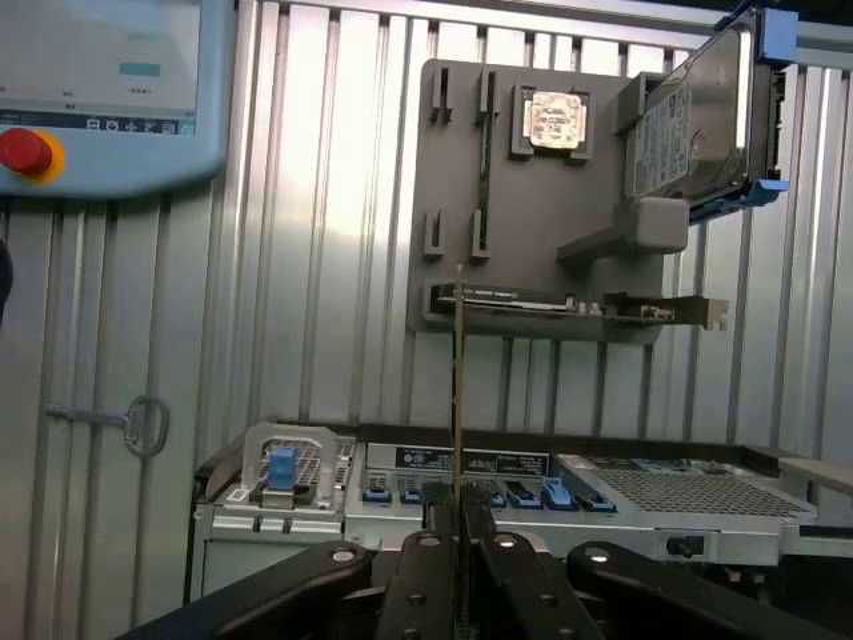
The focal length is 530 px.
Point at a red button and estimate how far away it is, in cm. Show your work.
Position in the image: (24, 152)
Endpoints: (26, 130), (26, 175)
Size in the image = 175 - 130 = 45 px
Real size ≈ 3.0 cm
Distance = focal length × real size / size in the image = 530 × 3.0 / 45 = 35.3 cm
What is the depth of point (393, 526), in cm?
25.3
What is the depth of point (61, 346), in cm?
40.2
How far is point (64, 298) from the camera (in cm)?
40.3
